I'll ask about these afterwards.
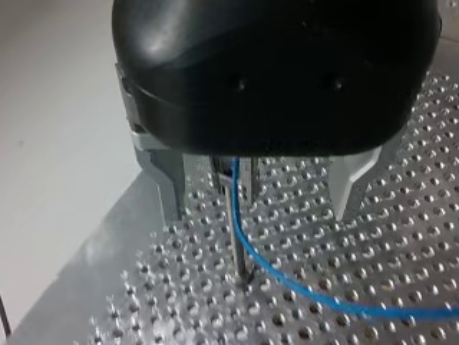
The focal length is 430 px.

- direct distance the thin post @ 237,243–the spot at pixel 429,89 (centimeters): 27.5
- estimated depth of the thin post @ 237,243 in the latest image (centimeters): 32.1
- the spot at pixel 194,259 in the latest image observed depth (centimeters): 34.8
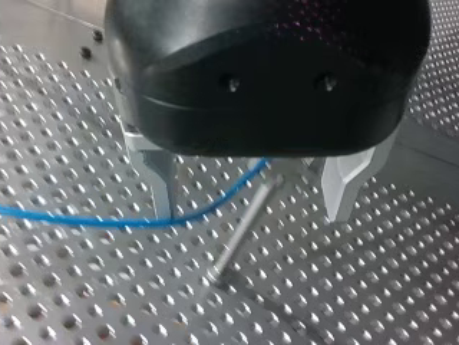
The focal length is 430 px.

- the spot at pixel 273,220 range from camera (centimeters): 34.6
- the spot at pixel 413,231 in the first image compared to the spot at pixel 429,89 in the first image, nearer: spot at pixel 413,231 in the first image
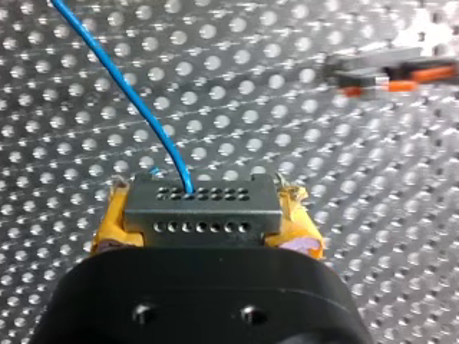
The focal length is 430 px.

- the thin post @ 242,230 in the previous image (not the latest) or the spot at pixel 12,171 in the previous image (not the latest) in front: thin post @ 242,230 in the previous image (not the latest)
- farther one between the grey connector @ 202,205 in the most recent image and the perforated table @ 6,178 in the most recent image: perforated table
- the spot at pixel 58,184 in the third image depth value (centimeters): 32.6
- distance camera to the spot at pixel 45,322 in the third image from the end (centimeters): 32.4
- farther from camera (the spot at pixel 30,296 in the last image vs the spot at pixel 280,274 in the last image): spot at pixel 30,296 in the last image
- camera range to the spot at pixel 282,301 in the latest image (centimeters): 7.6
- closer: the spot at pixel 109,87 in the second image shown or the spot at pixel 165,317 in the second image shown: spot at pixel 165,317 in the second image shown
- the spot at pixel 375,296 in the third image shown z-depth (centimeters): 33.1
